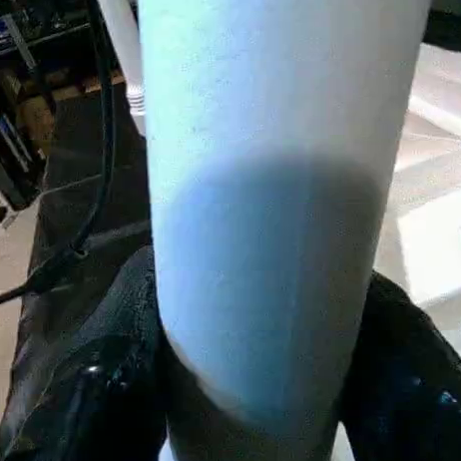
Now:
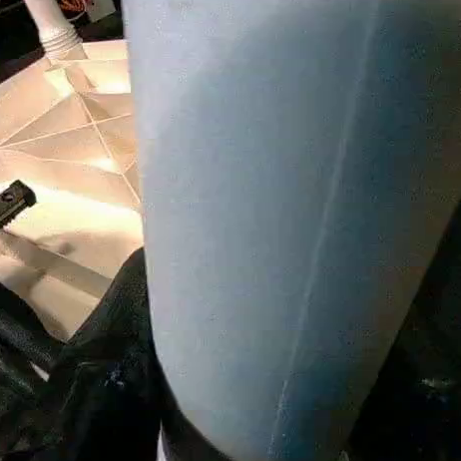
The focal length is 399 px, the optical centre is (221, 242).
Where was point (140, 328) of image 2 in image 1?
on the gripper
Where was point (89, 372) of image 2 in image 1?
on the gripper
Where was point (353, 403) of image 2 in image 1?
on the gripper
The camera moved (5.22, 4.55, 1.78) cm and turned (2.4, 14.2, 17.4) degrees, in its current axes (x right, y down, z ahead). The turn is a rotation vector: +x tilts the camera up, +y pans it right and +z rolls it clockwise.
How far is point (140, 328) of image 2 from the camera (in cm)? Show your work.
In image 1: it moves with the camera, so can't triangulate
Depth ~ 7.3 cm
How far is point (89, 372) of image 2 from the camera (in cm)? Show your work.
In image 1: it moves with the camera, so can't triangulate
Depth ~ 6.3 cm
